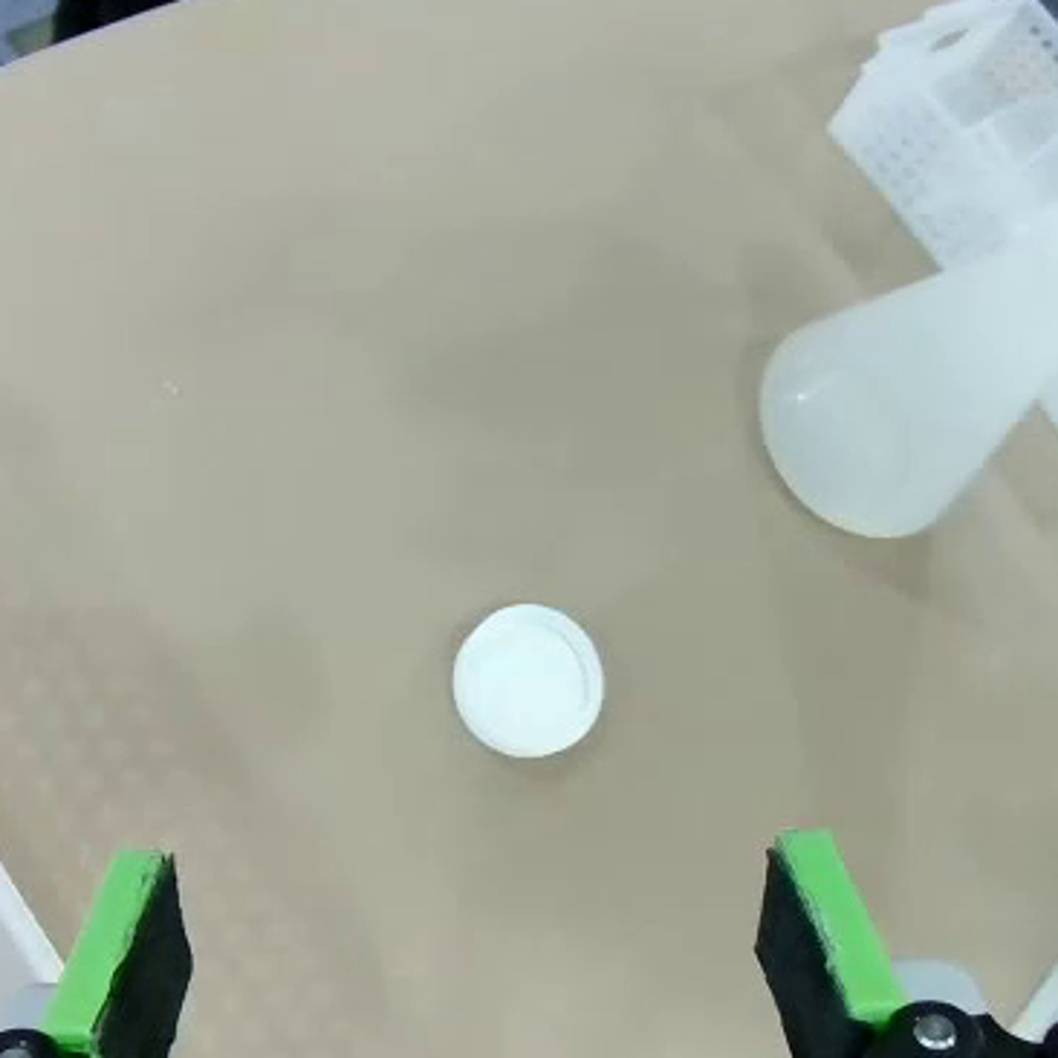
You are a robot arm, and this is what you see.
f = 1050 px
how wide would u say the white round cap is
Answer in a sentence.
The breadth of the white round cap is about 55 mm.

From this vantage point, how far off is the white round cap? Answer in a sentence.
The depth of the white round cap is 364 mm.

